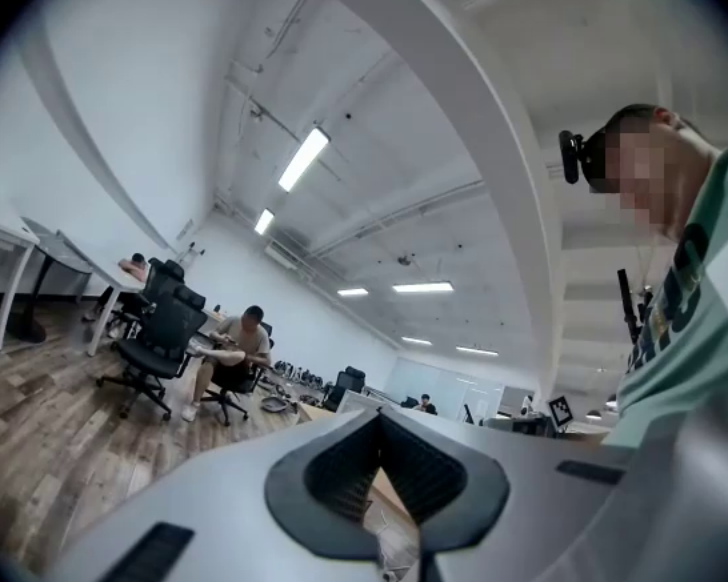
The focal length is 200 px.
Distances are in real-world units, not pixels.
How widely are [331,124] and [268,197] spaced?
2.424m

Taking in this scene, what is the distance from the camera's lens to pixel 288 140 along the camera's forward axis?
2.478 m

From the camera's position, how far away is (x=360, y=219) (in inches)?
139.89

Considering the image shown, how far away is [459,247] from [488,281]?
1.052 metres

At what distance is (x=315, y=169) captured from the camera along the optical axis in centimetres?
290.9

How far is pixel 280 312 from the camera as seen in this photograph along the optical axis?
17.984 ft

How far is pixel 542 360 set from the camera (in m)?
2.021

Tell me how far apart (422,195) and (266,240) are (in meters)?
4.630

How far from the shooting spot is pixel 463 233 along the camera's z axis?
292.5 centimetres

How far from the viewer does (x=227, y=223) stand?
4849 mm

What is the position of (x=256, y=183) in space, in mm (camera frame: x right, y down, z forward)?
(-2154, -2194, 3587)

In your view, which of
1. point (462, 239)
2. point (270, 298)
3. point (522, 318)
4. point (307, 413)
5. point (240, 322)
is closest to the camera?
point (307, 413)

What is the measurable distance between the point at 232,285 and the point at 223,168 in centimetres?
284.9

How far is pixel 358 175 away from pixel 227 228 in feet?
13.732

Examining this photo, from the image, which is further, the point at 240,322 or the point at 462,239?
the point at 462,239

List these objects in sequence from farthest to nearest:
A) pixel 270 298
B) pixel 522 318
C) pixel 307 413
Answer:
pixel 270 298 > pixel 522 318 > pixel 307 413

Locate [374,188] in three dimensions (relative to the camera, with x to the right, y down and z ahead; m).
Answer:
(0.138, -1.531, 2.840)

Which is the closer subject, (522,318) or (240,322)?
(240,322)

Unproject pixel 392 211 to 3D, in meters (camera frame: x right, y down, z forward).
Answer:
(0.443, -1.270, 3.066)

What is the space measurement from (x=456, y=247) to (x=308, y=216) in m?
3.015

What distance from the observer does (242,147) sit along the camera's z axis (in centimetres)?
279.1

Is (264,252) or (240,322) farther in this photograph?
(264,252)

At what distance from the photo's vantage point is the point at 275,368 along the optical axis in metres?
5.123
